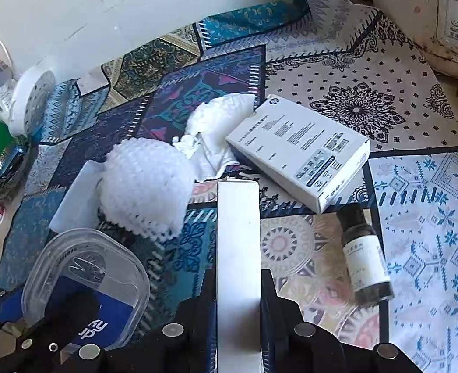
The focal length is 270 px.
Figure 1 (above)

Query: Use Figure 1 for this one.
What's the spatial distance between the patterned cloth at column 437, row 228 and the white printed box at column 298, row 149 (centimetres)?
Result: Approximately 13.3 centimetres.
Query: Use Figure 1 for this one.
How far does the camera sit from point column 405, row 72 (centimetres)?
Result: Approximately 25.6 centimetres.
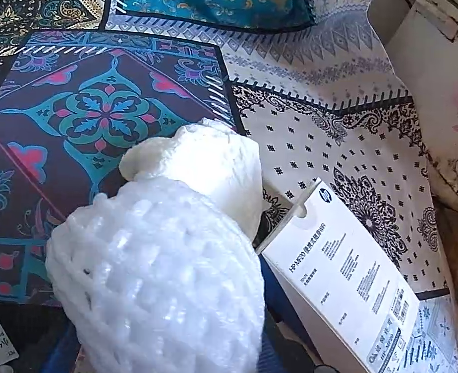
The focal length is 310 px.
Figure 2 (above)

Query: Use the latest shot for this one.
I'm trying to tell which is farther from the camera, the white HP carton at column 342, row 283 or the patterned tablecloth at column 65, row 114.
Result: The patterned tablecloth.
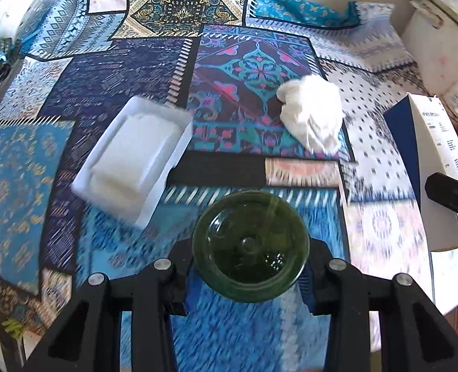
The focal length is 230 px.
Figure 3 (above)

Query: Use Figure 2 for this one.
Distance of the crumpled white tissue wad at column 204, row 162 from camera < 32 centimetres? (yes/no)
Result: Yes.
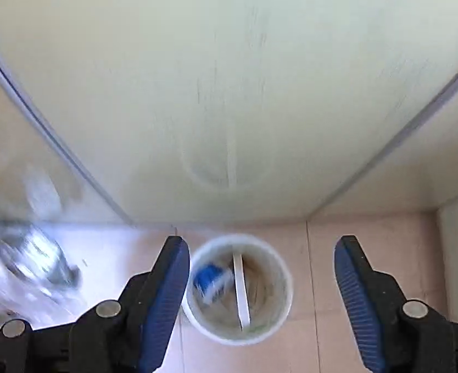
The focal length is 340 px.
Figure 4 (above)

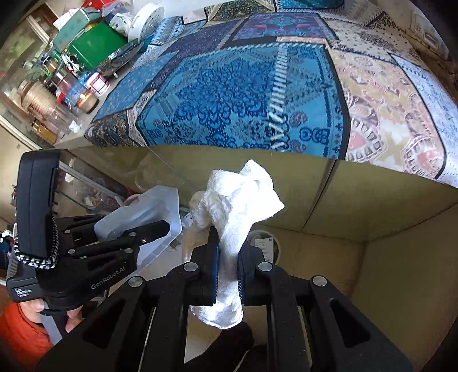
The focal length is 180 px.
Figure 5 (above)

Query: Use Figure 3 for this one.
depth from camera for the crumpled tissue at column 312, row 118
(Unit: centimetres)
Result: Approximately 22.7 centimetres.
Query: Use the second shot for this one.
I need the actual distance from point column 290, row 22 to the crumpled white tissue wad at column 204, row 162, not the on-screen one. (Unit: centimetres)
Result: Approximately 24.8 centimetres.
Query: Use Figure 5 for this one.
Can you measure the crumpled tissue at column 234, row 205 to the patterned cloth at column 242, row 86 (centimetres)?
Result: Approximately 13.7 centimetres.
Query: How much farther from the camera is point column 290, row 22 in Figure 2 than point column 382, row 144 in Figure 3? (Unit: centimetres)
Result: 6.0 centimetres.
